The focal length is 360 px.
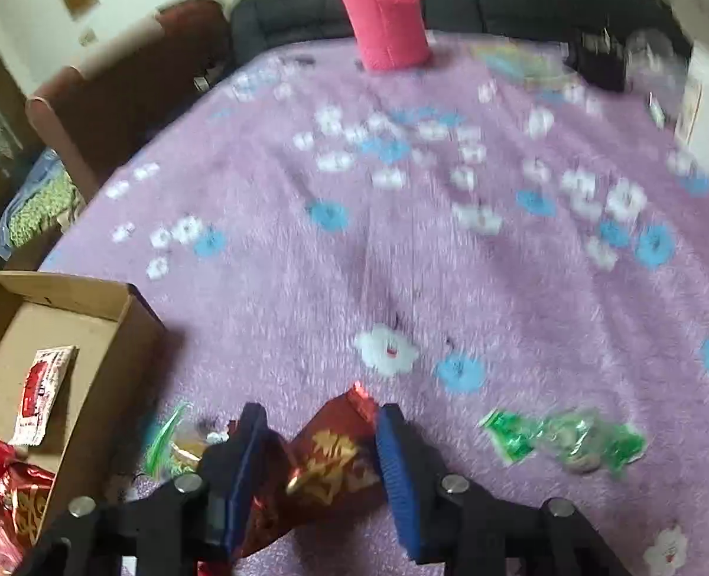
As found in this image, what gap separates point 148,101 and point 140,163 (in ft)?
3.60

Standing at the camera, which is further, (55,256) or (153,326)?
(55,256)

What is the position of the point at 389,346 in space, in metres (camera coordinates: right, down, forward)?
(0.015, 0.025, 0.154)

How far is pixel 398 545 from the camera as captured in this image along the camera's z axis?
10.6cm

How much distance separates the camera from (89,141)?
91.2cm

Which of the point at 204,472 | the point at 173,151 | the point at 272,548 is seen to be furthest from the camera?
the point at 173,151

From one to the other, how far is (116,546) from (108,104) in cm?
136.8

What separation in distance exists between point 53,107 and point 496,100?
3.956 ft

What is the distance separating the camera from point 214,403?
0.501 feet

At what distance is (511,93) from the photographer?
0.27m

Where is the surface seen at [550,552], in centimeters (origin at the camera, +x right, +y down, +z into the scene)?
(4.2, 5.1, 5.1)

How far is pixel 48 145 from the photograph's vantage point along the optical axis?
33.56 inches

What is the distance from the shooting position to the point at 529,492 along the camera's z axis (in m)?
0.11

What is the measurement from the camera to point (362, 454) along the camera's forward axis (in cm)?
10.9

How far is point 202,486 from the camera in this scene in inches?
2.71

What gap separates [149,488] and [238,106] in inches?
15.26

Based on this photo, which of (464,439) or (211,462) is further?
(464,439)

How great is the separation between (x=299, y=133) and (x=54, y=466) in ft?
1.00

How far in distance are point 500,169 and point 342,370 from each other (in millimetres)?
166

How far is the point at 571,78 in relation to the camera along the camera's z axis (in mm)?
302

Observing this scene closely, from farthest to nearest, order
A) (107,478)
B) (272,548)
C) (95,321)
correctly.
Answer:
1. (95,321)
2. (107,478)
3. (272,548)

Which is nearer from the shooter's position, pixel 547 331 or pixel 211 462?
pixel 211 462

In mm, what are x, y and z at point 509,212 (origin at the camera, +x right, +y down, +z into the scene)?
(88, -44, 190)
